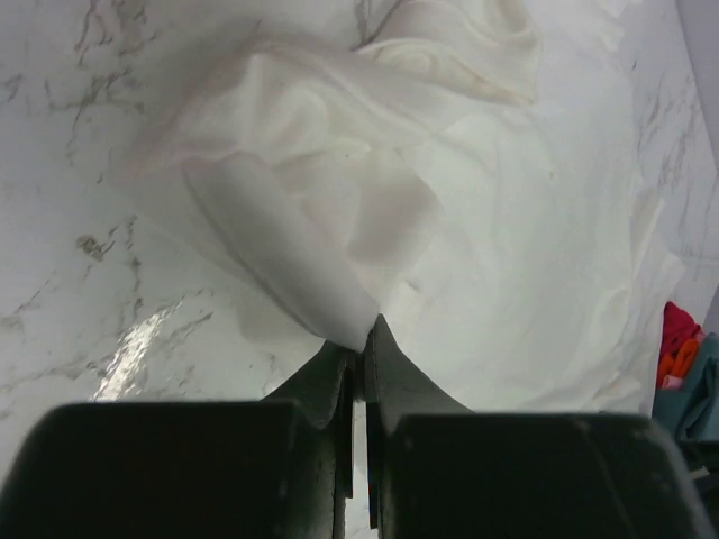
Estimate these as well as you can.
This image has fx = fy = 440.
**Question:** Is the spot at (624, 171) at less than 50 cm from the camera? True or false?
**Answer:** True.

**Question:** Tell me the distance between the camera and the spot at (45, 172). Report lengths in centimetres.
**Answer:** 14.5 cm.

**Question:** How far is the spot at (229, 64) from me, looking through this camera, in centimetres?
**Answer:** 17.1 cm.

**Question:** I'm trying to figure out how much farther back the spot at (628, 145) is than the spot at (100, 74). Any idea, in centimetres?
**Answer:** 24.7 cm.

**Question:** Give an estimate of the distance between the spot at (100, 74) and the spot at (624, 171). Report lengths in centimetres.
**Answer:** 41.3 cm.

